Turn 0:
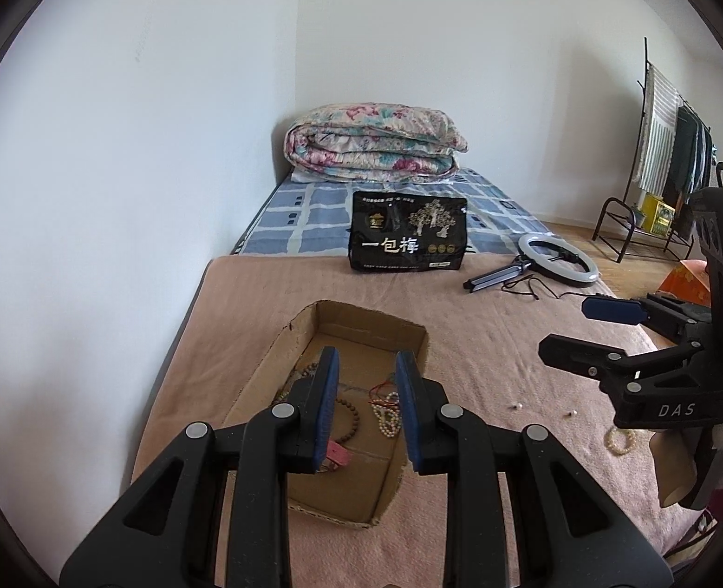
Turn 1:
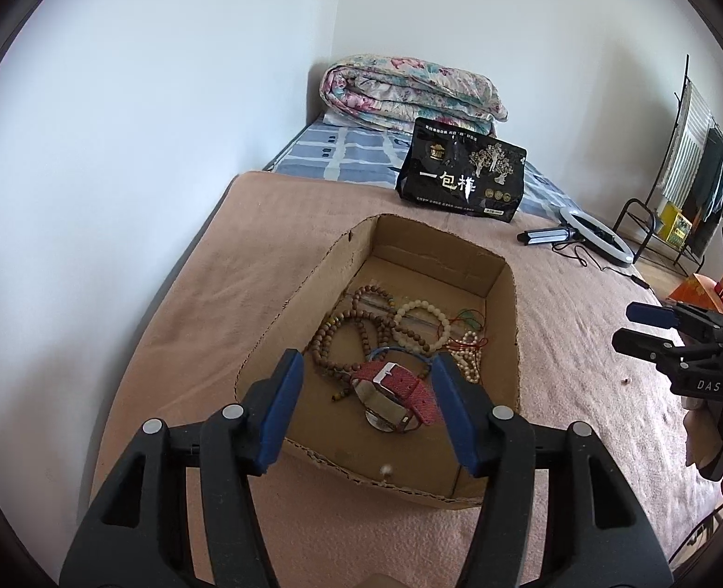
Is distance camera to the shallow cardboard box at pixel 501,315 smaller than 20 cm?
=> No
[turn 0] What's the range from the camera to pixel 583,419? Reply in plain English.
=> The distance from the camera to pixel 583,419 is 29.1 cm.
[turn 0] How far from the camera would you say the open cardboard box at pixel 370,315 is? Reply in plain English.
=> The open cardboard box at pixel 370,315 lies at roughly 38.6 cm from the camera.
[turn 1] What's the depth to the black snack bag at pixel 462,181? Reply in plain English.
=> The black snack bag at pixel 462,181 appears at a camera distance of 45.1 cm.
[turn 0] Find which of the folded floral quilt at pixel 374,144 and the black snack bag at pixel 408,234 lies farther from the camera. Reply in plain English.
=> Of the folded floral quilt at pixel 374,144 and the black snack bag at pixel 408,234, the one farther from the camera is the folded floral quilt.
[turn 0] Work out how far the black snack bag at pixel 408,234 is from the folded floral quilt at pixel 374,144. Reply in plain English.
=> The distance from the black snack bag at pixel 408,234 to the folded floral quilt at pixel 374,144 is 67.3 cm.
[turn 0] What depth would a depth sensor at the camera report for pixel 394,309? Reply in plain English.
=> The distance from the camera to pixel 394,309 comes out to 48.3 cm.
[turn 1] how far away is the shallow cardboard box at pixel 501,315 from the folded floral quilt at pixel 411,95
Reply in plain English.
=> The direct distance between the folded floral quilt at pixel 411,95 and the shallow cardboard box at pixel 501,315 works out to 97.5 cm.
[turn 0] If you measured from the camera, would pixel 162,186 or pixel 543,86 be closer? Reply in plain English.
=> Between pixel 162,186 and pixel 543,86, the one closer to the camera is pixel 162,186.
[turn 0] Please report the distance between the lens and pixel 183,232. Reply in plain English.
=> The z-distance from the camera to pixel 183,232 is 43.3 cm.
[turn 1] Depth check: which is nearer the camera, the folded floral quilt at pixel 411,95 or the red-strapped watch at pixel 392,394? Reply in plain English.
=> Between the folded floral quilt at pixel 411,95 and the red-strapped watch at pixel 392,394, the one more in the foreground is the red-strapped watch.
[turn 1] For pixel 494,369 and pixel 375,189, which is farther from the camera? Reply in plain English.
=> Of pixel 494,369 and pixel 375,189, the one with the larger depth is pixel 375,189.
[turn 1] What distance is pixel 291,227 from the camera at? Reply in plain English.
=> Pixel 291,227 sits 38.5 cm from the camera.
